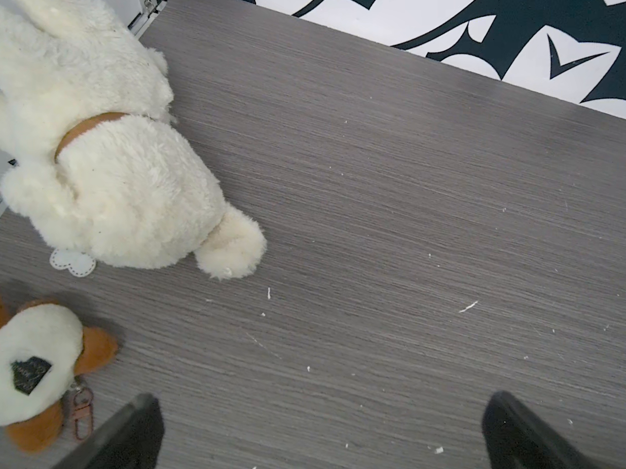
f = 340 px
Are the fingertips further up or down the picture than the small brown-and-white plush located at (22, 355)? Down
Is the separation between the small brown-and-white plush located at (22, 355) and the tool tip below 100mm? No
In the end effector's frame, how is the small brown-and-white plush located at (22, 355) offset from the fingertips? 193mm to the left / 87mm down / 101mm forward
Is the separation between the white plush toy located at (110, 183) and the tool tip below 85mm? No
